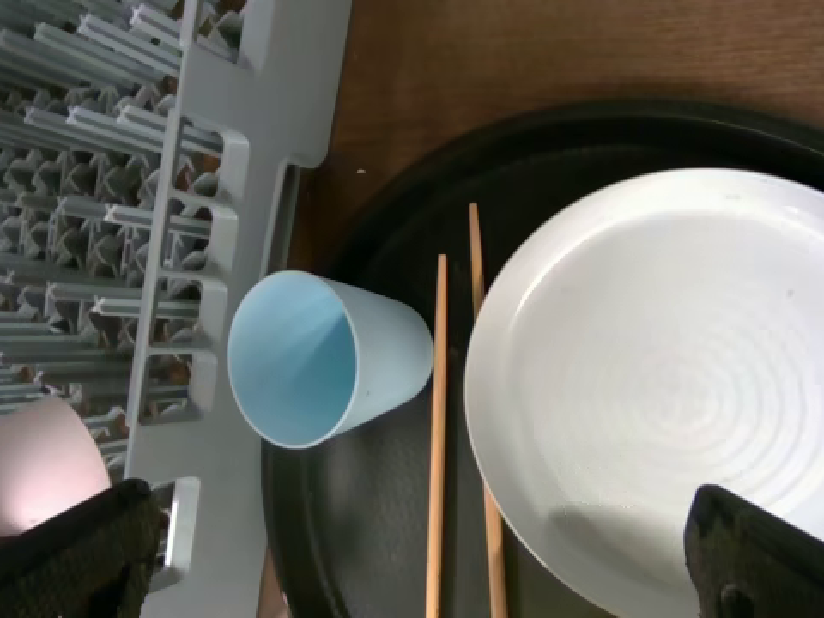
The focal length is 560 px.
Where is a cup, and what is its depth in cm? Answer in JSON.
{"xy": [330, 344], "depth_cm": 29.4}
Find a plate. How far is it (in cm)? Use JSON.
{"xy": [723, 340], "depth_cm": 23.2}
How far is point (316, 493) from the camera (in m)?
0.341
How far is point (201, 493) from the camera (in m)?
0.316
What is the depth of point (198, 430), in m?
0.307
